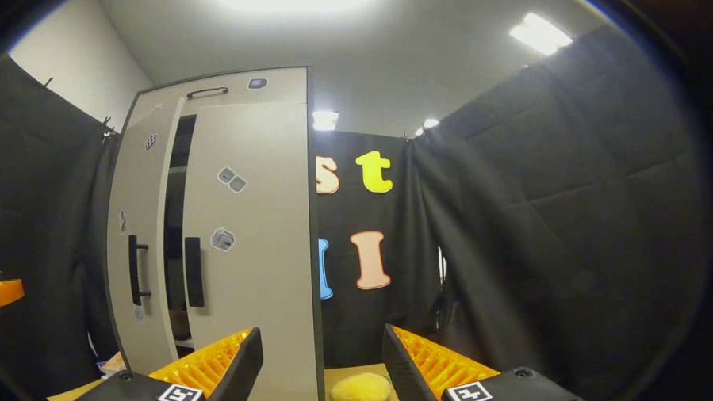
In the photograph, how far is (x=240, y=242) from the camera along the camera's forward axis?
0.415 metres

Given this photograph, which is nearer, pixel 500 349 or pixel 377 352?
pixel 500 349

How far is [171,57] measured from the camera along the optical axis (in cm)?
140.2

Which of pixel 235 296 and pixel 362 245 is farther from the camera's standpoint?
pixel 362 245

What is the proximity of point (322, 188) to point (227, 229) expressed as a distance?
0.814 m

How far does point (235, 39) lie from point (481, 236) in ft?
7.344

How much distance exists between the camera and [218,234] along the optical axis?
0.402 meters

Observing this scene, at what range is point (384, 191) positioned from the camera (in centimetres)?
133.4

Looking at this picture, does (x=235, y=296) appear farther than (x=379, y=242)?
No

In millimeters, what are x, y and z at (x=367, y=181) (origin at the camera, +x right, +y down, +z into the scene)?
(60, -115, 1318)

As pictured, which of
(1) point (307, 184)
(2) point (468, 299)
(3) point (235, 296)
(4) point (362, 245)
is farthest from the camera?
(4) point (362, 245)

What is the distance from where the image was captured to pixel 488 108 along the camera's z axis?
947 millimetres

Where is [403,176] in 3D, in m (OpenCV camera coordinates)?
(0.267, -0.156, 1.410)

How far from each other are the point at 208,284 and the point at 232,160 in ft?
0.896

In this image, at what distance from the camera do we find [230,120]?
1.517ft

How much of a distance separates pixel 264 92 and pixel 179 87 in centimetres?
27.3

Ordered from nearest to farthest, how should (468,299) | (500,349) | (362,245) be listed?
(500,349) < (468,299) < (362,245)

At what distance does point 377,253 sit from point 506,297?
64.5 centimetres

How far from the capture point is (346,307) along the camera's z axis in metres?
1.059

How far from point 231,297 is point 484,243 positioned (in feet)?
3.020

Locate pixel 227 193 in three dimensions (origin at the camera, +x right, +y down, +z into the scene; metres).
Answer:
(-0.238, -0.018, 0.425)

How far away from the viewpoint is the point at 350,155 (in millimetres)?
1332

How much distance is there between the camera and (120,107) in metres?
1.437
